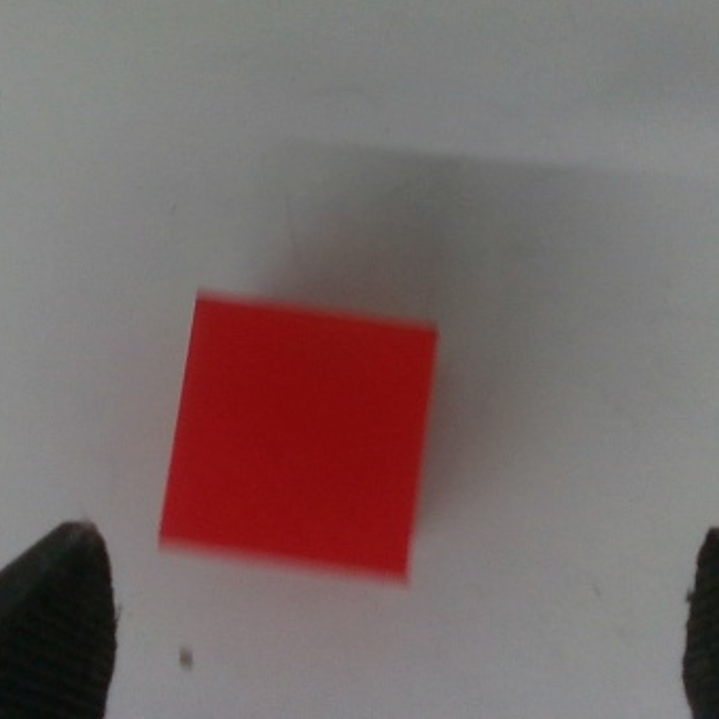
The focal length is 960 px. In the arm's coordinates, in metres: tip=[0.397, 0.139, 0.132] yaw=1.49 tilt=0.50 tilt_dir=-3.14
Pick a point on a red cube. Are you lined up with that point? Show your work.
Red cube: pixel (302, 433)
Going straight down, the gripper lands at: (399, 547)
Error right in the image ~ -0.019 m
Error up in the image ~ 0.023 m
Image right, in the arm's axes = (cos(yaw), sin(yaw)) = (cos(1.49), sin(1.49)) = (0.081, 0.997)
Image up, in the arm's axes = (-sin(yaw), cos(yaw)) = (-0.997, 0.081)
Move = error right * image right + error up * image up = -0.019 * (0.081, 0.997) + 0.023 * (-0.997, 0.081) = (-0.024, -0.017) m
New position = tip + move = (0.397, 0.139) + (-0.024, -0.017) = (0.373, 0.122) m
Length of the move = sqrt((-0.024)**2 + (-0.017)**2) = 0.029 m
Lined up (within 0.02 m)? 0.029 >= 0.02, so no
